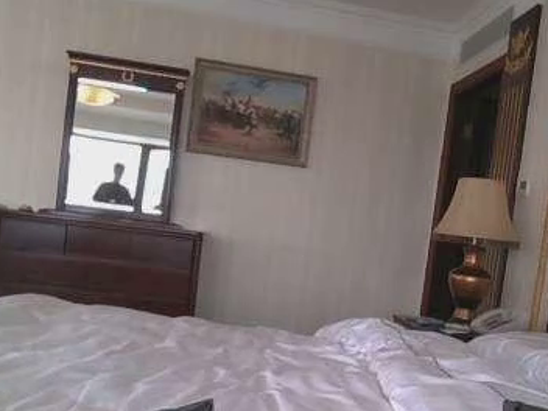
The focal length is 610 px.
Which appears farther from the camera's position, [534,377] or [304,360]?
[534,377]

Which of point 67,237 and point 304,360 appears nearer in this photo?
point 304,360

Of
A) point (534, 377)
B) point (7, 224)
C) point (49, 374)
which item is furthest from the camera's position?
point (7, 224)

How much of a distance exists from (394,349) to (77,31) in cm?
315.6

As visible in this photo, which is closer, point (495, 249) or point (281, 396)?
point (281, 396)

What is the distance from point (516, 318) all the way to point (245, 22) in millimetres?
2581

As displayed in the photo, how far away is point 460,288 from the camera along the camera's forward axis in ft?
9.407

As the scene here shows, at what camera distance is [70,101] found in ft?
12.962

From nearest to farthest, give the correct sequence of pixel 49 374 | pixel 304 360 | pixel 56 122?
pixel 49 374, pixel 304 360, pixel 56 122

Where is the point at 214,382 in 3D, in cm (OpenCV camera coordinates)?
(-12.5, 37.3, 126.8)

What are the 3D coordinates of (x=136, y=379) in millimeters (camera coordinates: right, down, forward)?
(-276, 351, 1227)

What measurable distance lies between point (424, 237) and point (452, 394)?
318.6cm

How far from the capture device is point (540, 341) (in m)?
1.992

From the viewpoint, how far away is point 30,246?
349.8cm

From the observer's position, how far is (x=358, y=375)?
144.5cm

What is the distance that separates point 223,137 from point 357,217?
1.030 meters

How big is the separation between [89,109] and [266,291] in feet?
5.242

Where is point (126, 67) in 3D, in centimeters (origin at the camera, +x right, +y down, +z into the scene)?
(-89.3, -83.6, 395.7)

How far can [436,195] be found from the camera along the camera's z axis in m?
4.175

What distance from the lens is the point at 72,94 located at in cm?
395.6

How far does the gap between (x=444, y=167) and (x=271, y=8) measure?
1540 millimetres

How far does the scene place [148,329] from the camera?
1.759 meters

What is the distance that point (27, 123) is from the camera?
3.974 meters
